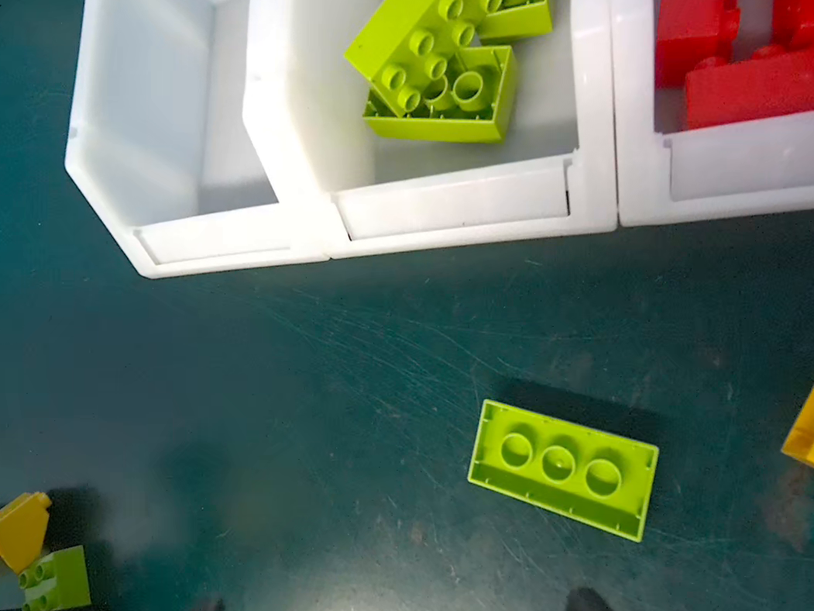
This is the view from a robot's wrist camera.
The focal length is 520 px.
Hey, how wide's the green lego near 575,470? Reply in plain English. Answer: 0.032 m or so.
Taking depth into account, what's the distance between the green brick near 523,18 and the green lego near 575,470? Reply in plain English. Answer: roughly 0.175 m
What distance separates the green lego near 575,470 from the camera? Reply in plain English. Answer: Its depth is about 0.196 m.
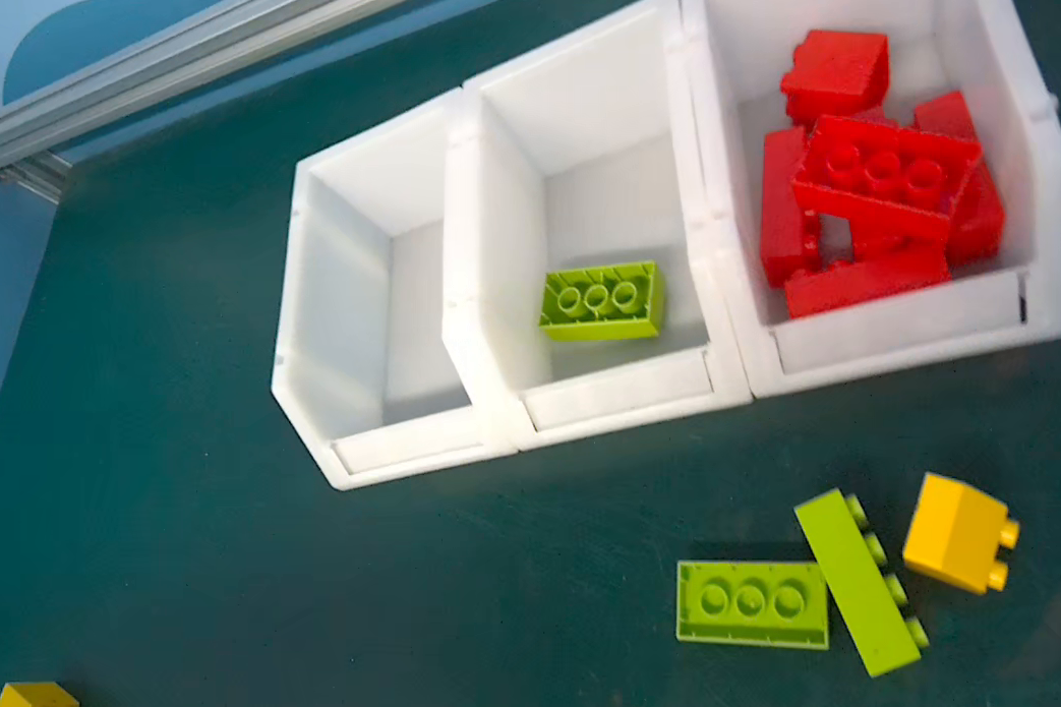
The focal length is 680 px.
Hey, how wide's the yellow lego near 963,525? Reply in plain English. Answer: 0.037 m or so.
What distance separates the yellow lego near 963,525 from the camera? Reply in plain English. Answer: Its depth is about 0.257 m.
